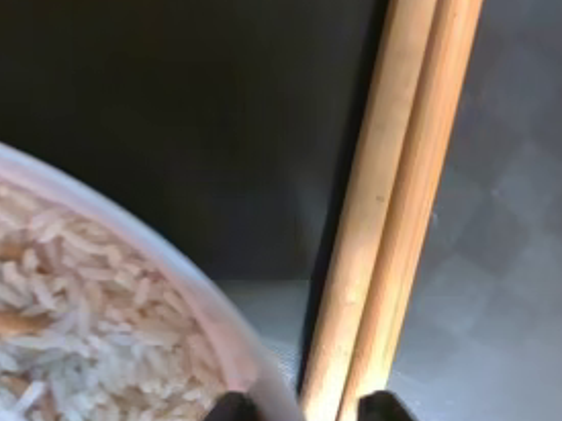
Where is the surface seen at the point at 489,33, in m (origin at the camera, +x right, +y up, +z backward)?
(0.038, 0.032, -0.118)

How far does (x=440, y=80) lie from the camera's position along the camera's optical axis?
11.3 centimetres

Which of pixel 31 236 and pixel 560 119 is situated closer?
pixel 31 236

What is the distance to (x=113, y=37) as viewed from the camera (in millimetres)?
108

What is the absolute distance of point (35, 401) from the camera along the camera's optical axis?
0.10 metres

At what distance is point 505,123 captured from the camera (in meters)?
0.12

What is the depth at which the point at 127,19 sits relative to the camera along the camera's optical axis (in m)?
0.11

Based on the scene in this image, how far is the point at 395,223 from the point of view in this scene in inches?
4.60

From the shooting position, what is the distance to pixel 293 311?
12.3 cm

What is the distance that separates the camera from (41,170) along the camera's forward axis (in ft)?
0.32

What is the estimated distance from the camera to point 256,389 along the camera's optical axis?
0.317 ft

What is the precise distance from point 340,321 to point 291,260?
0.55 inches

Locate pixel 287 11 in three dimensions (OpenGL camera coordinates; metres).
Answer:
(0.001, 0.034, -0.111)

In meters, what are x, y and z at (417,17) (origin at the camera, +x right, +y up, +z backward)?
(0.023, 0.032, -0.110)

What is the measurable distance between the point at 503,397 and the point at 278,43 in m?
0.08

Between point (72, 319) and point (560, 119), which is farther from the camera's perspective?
point (560, 119)

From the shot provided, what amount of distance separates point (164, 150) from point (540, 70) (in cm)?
7.0

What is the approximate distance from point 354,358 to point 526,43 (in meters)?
0.07

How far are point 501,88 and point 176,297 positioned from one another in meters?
0.07

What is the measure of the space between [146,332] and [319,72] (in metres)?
0.05

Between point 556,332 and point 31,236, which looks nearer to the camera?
point 31,236
